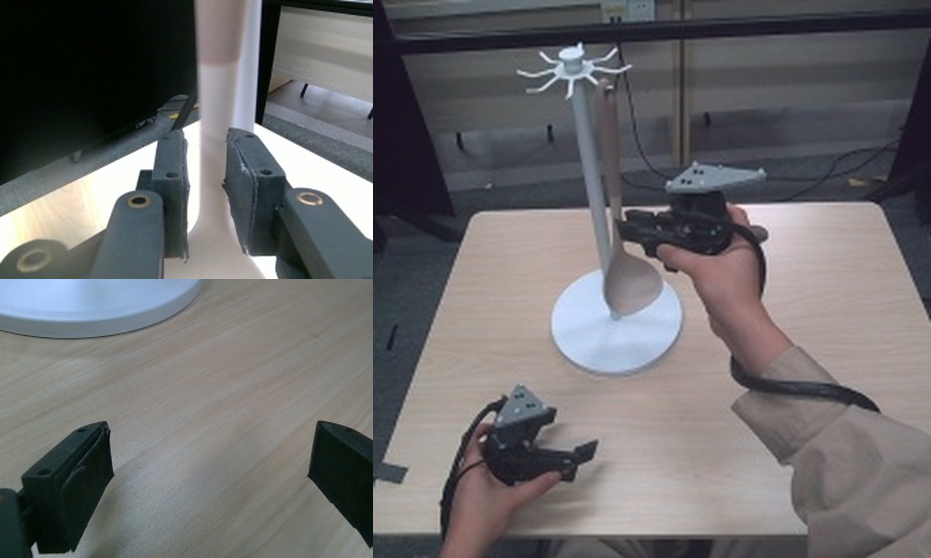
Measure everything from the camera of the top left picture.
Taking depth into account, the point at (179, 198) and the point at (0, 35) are 1.1 metres apart.
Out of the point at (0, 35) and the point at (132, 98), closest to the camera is the point at (0, 35).
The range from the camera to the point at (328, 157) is 1.5 metres.
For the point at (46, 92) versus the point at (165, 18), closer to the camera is the point at (46, 92).
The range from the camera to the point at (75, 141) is 1.3 metres.
